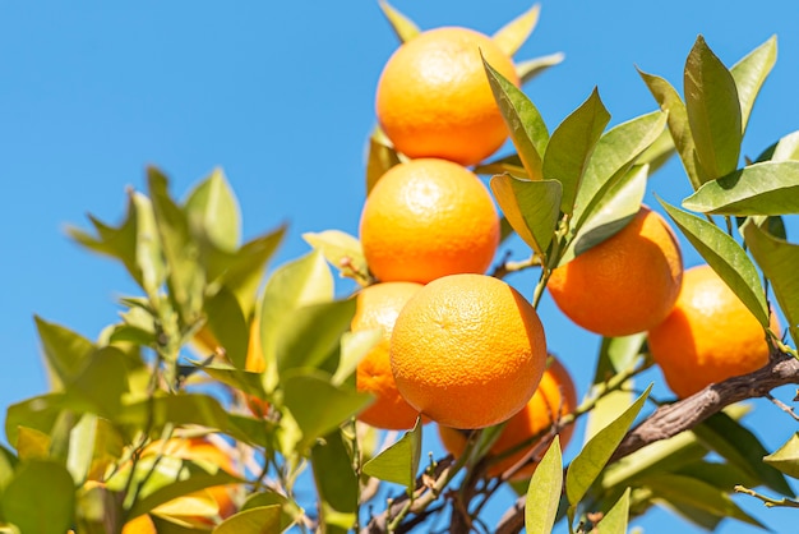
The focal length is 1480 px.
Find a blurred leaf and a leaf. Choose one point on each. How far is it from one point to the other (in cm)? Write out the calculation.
Blurred leaf: pixel (178, 251), depth ≈ 59.9 cm
Leaf: pixel (712, 110), depth ≈ 76.0 cm
Difference across the image ≈ 26.1 cm
Depth difference = 76.0 - 59.9 = 16.1 cm
Distance = sqrt(difference across the image^2 + depth difference^2) = sqrt(26.1^2 + 16.1^2) = 30.7 cm
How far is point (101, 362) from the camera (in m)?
0.59
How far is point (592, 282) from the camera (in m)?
0.80
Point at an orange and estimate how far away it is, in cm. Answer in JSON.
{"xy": [467, 351], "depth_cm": 71.8}
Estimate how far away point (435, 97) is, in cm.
87.8
